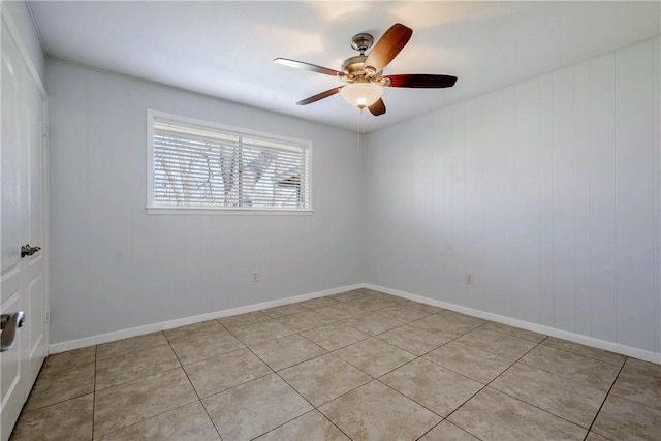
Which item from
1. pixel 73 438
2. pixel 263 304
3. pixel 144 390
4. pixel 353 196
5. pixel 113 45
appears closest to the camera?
pixel 73 438

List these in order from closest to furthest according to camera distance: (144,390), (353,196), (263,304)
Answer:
(144,390)
(263,304)
(353,196)

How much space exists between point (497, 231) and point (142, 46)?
3756 mm

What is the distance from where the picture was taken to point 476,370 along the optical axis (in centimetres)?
222

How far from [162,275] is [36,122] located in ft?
5.22

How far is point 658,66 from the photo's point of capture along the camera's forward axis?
89.7 inches

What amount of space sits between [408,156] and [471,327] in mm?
2307

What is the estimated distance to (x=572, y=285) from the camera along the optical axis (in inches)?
107

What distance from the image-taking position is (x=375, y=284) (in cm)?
467

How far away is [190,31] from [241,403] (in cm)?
258

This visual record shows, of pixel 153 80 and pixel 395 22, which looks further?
pixel 153 80

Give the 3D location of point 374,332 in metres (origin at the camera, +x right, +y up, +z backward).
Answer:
(0.44, -1.12, -2.97)

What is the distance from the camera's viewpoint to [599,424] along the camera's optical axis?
1641 millimetres

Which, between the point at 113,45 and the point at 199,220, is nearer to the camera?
the point at 113,45

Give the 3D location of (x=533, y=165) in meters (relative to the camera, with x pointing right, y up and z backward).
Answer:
(2.03, 0.55, -2.96)

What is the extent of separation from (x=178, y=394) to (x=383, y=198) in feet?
11.4

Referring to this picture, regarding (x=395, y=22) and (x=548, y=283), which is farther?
(x=548, y=283)

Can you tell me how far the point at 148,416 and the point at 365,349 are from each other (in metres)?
1.60

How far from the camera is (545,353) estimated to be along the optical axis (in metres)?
2.47

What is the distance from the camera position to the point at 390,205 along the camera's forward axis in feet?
14.4

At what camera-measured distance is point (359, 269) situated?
4.80m

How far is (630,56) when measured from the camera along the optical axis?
94.3 inches

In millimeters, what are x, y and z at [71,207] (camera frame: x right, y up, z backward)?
(-2246, 117, -2570)
